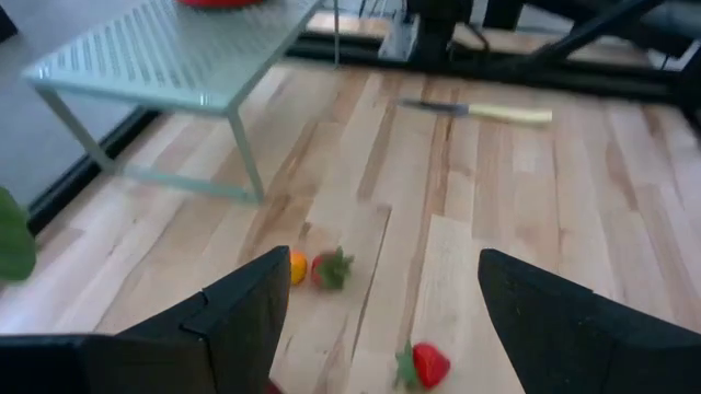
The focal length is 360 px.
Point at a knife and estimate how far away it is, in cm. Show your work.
Position in the image: (519, 115)
Edges: (398, 104), (551, 118)
Size in the image = sqrt((551 - 398)^2 + (118 - 104)^2) = 154 px
True size ≈ 20.6 cm
Distance from the camera = focal length * true size / size in the image = 360 * 20.6 / 154 = 48.2 cm
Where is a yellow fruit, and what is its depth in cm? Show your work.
Position in the image: (300, 264)
Edges: (298, 252), (298, 282)
Size in the image = 282 - 252 = 30 px
True size ≈ 2.8 cm
Distance from the camera = focal length * true size / size in the image = 360 * 2.8 / 30 = 33.6 cm
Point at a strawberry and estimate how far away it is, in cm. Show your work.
Position in the image: (330, 263)
Edges: (312, 268), (349, 268)
Size in the image = 349 - 312 = 37 px
True size ≈ 3.4 cm
Distance from the camera = focal length * true size / size in the image = 360 * 3.4 / 37 = 33.1 cm
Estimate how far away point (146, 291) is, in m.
0.33
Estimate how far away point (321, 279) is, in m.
0.32
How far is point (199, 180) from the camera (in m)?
0.42
